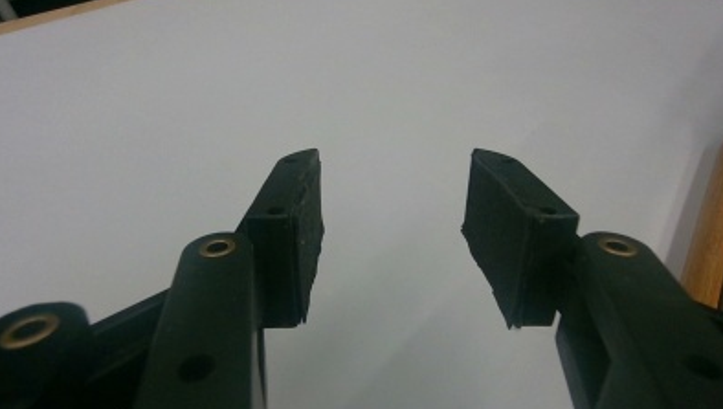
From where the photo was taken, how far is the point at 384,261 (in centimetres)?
17.7

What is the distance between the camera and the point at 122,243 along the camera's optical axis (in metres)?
0.178

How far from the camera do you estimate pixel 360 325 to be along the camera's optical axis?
0.156 m

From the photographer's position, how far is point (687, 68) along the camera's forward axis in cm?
31.1

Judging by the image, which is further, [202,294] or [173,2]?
[173,2]

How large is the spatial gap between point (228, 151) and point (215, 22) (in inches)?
6.49

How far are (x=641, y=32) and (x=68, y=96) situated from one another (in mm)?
459

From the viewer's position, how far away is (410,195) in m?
0.205

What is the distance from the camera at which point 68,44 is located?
0.293 metres

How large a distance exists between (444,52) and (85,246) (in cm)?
26.9

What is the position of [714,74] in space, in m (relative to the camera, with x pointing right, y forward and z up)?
(0.281, 0.307, 0.104)

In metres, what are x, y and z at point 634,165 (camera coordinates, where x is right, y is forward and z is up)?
(0.159, 0.227, 0.023)

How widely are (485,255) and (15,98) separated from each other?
0.295 meters

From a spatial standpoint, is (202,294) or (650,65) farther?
(650,65)

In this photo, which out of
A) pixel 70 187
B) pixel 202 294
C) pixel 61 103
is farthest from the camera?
pixel 61 103

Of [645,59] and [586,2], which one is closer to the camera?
[645,59]

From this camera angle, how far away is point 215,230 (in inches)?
7.26

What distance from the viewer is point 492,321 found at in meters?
0.159

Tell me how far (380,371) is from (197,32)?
294 millimetres

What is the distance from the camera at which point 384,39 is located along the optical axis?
32.0cm

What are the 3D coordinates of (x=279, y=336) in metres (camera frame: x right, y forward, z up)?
(-0.031, 0.152, -0.050)

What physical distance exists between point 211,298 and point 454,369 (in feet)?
0.364

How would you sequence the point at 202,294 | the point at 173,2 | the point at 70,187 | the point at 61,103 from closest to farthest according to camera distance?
1. the point at 202,294
2. the point at 70,187
3. the point at 61,103
4. the point at 173,2
